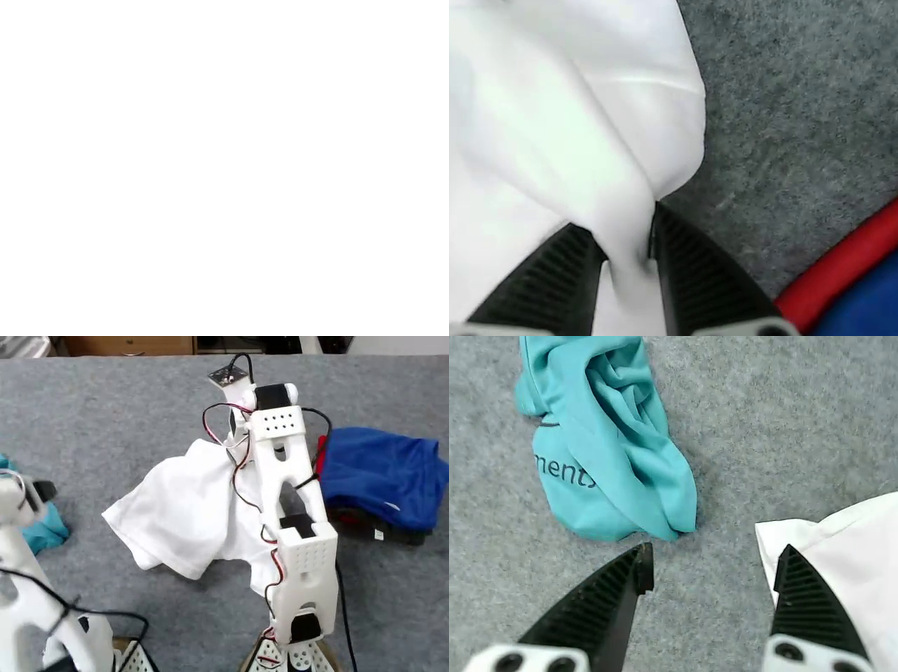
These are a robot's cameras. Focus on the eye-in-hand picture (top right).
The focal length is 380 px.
How far does pixel (622, 53) lie from the point of view of this shot in centimetres? Number only. 15.0
Identify the one closer to the camera: pixel (691, 264) or pixel (715, 128). pixel (691, 264)
Do you think pixel (851, 59) or pixel (491, 309) is closer to the camera? pixel (491, 309)
What's the spatial distance between pixel (851, 59) and pixel (691, 264) in centimetres? Number only. 13.7
